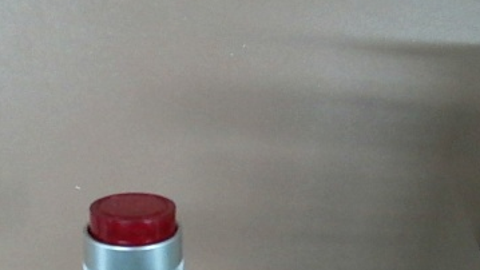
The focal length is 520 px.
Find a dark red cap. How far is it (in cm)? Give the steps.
Position in the image: (123, 218)
Edges: (90, 219), (174, 219)
Span in pixels = 174 - 90 = 84 px
True span ≈ 2.2 cm
Distance = focal length × true span / span in pixels = 520 × 2.2 / 84 = 13.6 cm
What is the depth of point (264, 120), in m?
0.361
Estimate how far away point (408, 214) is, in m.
0.383
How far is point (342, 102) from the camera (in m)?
0.362
